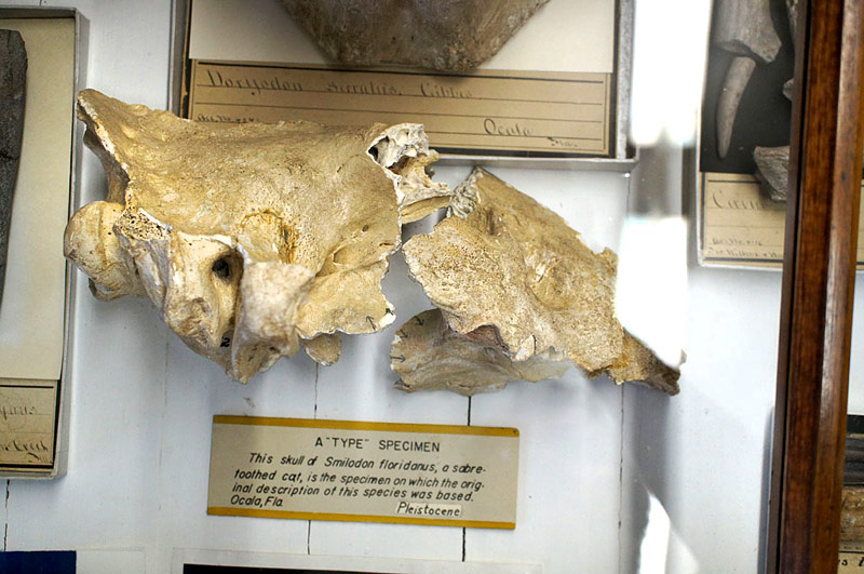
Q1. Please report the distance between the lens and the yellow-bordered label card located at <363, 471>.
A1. 47.3 cm

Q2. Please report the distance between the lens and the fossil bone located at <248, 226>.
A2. 39.6 cm

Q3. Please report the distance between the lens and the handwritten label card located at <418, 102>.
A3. 47.1 cm

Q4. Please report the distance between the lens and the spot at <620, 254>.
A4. 46.4 cm

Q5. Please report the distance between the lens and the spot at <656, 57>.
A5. 46.8 cm

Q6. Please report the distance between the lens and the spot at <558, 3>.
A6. 47.4 cm

